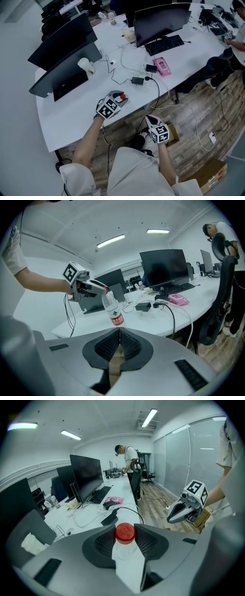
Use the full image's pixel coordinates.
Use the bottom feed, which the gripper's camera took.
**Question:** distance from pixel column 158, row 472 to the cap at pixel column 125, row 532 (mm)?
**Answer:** Roughly 3461 millimetres.

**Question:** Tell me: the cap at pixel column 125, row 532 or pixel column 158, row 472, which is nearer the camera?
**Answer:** The cap at pixel column 125, row 532.

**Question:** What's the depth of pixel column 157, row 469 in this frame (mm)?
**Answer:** Roughly 2753 millimetres.

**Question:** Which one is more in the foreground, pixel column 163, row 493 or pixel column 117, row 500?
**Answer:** Pixel column 117, row 500.

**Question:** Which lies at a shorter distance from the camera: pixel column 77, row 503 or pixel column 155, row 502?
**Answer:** Pixel column 77, row 503.

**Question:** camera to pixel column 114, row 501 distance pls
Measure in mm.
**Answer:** Roughly 437 millimetres.

